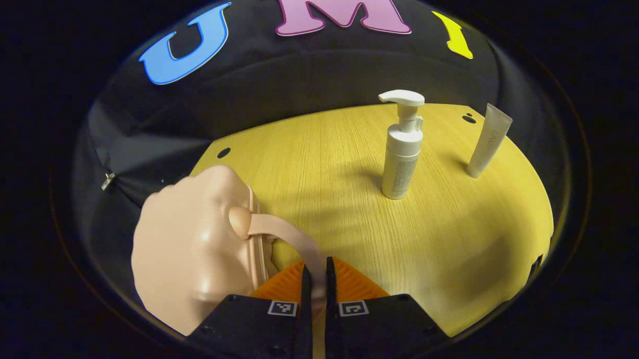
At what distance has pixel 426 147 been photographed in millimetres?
307

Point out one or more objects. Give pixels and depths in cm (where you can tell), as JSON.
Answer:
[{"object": "small peach-pink suitcase", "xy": [191, 254], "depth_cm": 9.1}, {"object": "white pump bottle", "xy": [403, 148], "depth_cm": 17.4}, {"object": "white tube", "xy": [488, 141]}, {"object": "yellow wooden table", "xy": [351, 218], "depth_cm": 24.5}]

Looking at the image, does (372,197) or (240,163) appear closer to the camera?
(372,197)

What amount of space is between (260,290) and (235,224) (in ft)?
0.23

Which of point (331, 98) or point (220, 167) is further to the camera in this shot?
point (331, 98)

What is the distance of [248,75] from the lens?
33.2cm

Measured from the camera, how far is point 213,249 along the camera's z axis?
100 mm

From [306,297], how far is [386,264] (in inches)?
6.00

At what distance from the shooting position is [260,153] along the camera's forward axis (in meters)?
0.43

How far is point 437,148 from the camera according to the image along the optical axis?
0.30 meters

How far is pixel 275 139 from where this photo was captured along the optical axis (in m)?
0.45

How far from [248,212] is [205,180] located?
61mm

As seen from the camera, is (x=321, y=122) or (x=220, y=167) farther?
(x=321, y=122)

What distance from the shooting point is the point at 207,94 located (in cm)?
35.1

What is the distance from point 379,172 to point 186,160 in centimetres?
75.5

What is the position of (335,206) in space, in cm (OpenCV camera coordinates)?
(2.6, 5.0, 26.6)

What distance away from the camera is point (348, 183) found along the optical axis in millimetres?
292

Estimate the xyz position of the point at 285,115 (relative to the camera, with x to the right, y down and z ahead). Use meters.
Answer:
(-0.110, -0.233, 0.491)
